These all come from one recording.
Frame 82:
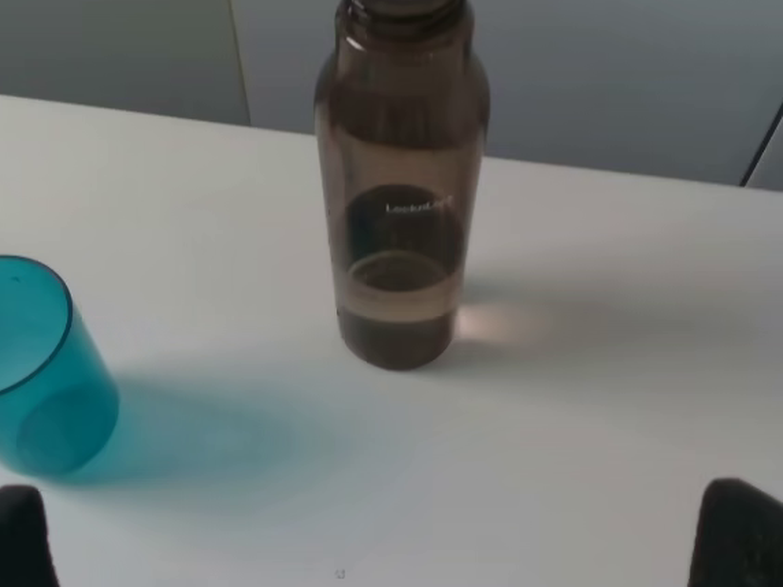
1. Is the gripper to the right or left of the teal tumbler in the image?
right
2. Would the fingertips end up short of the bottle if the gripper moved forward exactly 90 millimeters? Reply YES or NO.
YES.
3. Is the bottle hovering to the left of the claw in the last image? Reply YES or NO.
NO.
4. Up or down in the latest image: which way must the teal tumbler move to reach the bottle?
up
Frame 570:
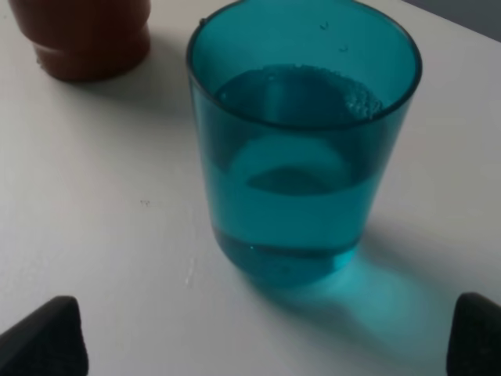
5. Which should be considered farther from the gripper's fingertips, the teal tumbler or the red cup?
red cup
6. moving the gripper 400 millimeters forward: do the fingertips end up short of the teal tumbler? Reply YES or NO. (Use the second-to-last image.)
NO.
